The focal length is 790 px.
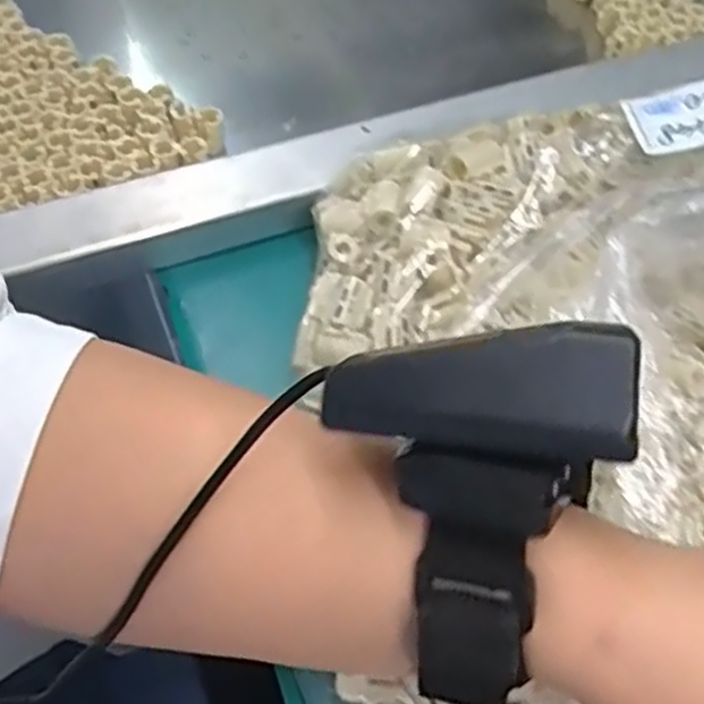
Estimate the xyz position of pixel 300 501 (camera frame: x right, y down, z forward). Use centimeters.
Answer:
(-1.4, 3.8, 20.9)

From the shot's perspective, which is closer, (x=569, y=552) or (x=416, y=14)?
(x=569, y=552)

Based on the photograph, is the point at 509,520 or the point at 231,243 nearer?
the point at 509,520

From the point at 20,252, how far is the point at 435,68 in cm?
25.5

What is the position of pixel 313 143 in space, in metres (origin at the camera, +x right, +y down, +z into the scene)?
(-0.019, -0.102, 0.374)

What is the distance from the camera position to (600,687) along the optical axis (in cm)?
18.0

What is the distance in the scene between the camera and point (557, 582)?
0.185 meters

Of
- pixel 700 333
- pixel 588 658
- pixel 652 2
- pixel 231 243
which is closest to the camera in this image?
pixel 588 658

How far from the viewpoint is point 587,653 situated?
0.180m

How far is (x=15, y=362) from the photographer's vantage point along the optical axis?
0.231 m

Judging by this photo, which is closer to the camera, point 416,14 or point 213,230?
point 213,230

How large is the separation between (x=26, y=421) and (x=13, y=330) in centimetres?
3.7

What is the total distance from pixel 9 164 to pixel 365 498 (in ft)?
0.848

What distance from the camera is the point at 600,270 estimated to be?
11.45 inches

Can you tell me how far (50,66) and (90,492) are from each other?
27.0 cm

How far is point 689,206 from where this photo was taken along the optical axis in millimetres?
278

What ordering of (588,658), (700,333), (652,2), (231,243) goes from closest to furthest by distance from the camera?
(588,658), (700,333), (231,243), (652,2)

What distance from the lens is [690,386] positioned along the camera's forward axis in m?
0.311

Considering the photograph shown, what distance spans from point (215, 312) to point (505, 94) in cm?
18.6

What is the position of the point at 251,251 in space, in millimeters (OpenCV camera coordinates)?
(-48, -49, 371)

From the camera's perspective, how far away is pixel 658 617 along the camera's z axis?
17.7 cm

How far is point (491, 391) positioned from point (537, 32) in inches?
14.83

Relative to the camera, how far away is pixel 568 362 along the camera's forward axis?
17.7cm
